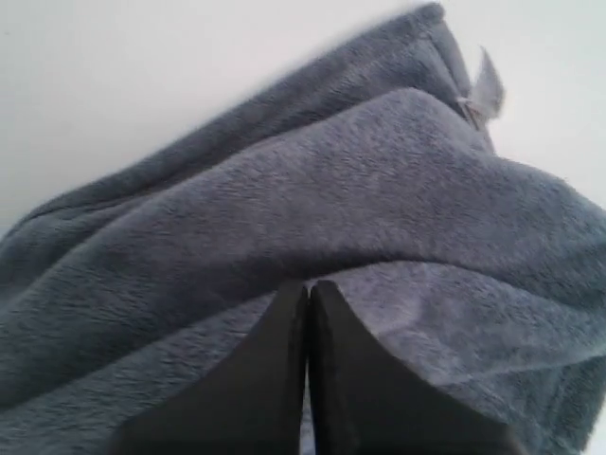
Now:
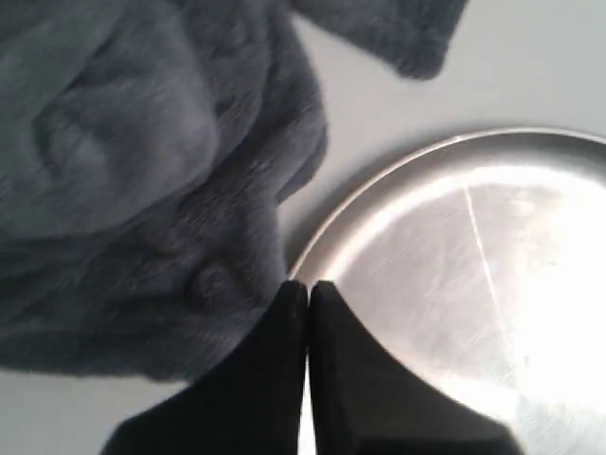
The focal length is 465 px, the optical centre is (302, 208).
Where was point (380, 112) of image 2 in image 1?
out of view
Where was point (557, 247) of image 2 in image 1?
out of view
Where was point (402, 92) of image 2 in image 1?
out of view
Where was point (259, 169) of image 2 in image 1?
out of view
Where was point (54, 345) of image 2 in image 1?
out of view
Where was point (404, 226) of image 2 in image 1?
out of view
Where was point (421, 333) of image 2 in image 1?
out of view
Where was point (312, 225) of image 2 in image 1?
out of view
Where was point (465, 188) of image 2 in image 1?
out of view
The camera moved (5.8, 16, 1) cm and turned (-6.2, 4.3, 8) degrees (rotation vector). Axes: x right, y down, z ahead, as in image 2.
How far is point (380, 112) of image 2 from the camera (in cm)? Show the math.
In image 1: out of view, so can't triangulate
Depth by eye: about 24.8 cm
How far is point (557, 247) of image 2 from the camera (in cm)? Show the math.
In image 1: out of view, so can't triangulate
Depth by eye: about 23.7 cm
